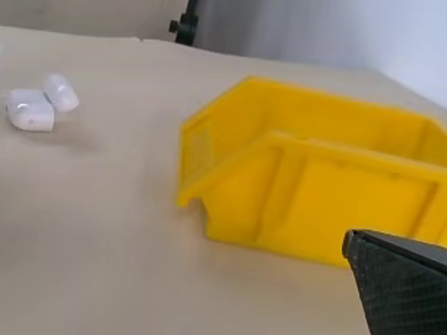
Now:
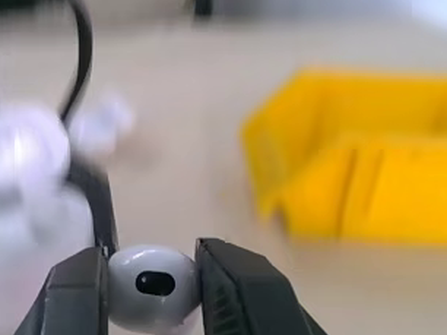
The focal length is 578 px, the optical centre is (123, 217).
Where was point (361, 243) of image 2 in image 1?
[278, 253]
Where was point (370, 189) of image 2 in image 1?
[292, 194]
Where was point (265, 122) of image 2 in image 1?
[205, 124]
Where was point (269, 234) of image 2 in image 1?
[187, 230]
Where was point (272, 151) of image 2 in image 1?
[203, 147]
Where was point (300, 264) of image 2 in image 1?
[210, 261]
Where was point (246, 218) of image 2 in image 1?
[167, 212]
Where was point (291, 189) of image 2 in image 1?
[211, 183]
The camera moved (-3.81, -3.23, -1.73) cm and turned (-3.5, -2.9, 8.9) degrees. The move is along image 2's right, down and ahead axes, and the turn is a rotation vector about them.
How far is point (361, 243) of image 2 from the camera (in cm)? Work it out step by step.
Match in image 1: (278, 253)
Lens distortion: small
With the camera's turn undone = (278, 253) rotated by (3.5, 2.9, -8.9) degrees = (311, 191)
Shift in y = 191 − 243 = -52 px
Pixels from centre = 191 − 217 = -26 px
Depth = (focal length × move down − pixels from centre × move ahead) ÷ shift = (578 × (-3.23) − (-26) × (-1.73)) ÷ (-52) = (-1866.94 − 44.98) ÷ (-52) = -1911.92 ÷ (-52) = 36.8 cm
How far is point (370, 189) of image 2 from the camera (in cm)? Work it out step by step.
Match in image 1: (292, 194)
Lens distortion: small
With the camera's turn undone = (292, 194) rotated by (3.5, 2.9, -8.9) degrees = (317, 129)
Shift in y = 129 − 189 = -60 px
Pixels from centre = 129 − 217 = -88 px
Depth = (focal length × move down − pixels from centre × move ahead) ÷ shift = (578 × (-3.23) − (-88) × (-1.73)) ÷ (-60) = (-1866.94 − 152.24) ÷ (-60) = -2019.18 ÷ (-60) = 33.7 cm
